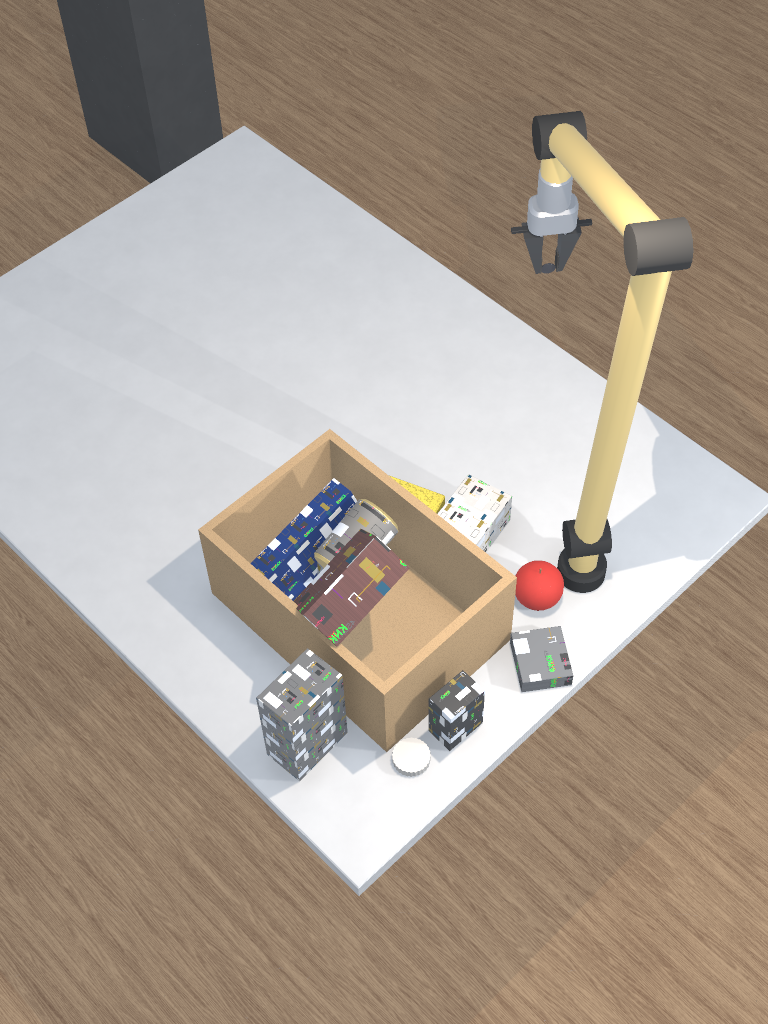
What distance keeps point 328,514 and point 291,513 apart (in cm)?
15.3

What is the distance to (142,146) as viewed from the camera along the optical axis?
393.2 cm

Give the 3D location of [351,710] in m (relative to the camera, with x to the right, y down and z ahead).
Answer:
(-0.046, 0.282, 2.050)

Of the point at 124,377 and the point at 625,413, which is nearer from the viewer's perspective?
the point at 625,413

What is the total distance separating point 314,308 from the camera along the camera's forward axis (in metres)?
2.553

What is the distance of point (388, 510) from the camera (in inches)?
85.05

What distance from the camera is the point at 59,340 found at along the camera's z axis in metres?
2.521

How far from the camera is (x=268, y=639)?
213.8cm

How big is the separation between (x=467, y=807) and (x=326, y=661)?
3.409ft

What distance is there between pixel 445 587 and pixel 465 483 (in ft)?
0.569

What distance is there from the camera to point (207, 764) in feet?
9.838

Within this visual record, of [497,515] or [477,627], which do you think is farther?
[497,515]

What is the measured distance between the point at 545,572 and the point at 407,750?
337 millimetres

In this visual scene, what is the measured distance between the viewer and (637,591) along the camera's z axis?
2.195 metres

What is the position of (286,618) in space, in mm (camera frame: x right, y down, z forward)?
(-136, 149, 2017)

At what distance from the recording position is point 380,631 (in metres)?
2.160

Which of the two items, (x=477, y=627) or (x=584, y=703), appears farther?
(x=584, y=703)
